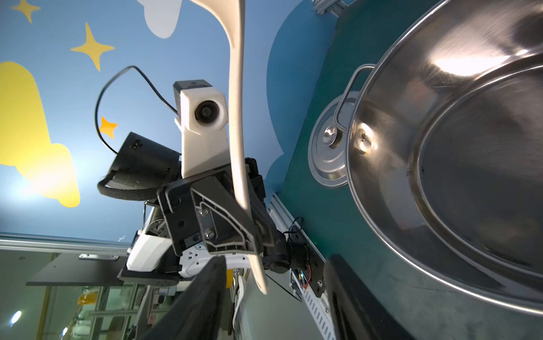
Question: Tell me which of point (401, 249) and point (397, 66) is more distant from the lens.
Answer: Probably point (397, 66).

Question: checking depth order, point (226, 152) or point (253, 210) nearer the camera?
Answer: Point (253, 210), I think.

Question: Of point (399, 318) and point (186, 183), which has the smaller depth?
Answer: Point (186, 183) is closer.

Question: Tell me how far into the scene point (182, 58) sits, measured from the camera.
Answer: Depth: 576mm.

